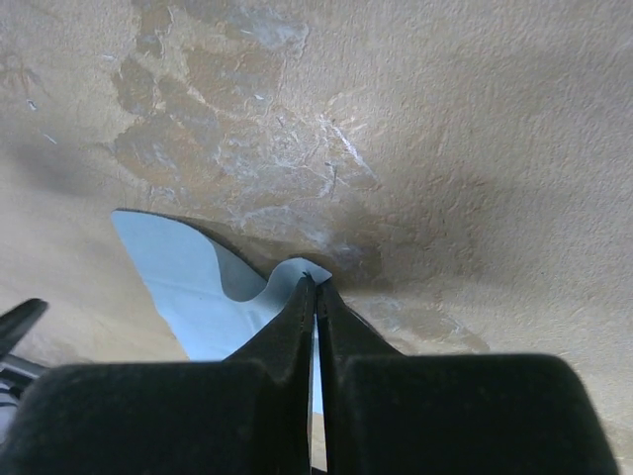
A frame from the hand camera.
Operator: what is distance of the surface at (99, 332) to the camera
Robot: 0.271 m.
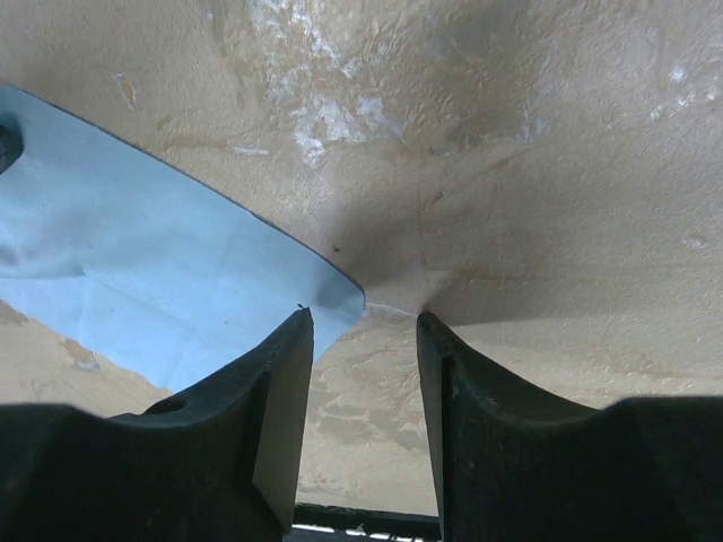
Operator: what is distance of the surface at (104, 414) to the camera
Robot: 0.272 m.
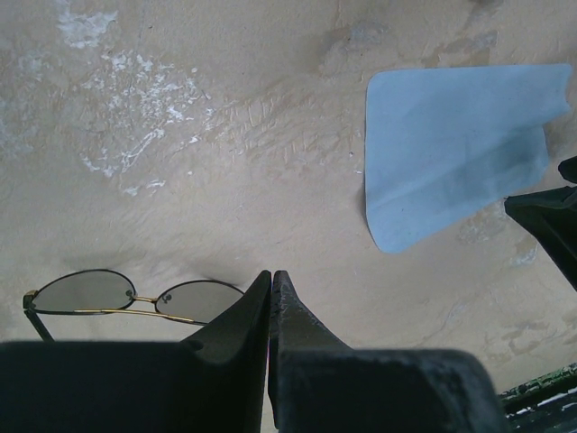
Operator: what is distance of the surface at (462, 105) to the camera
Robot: 0.227 m.
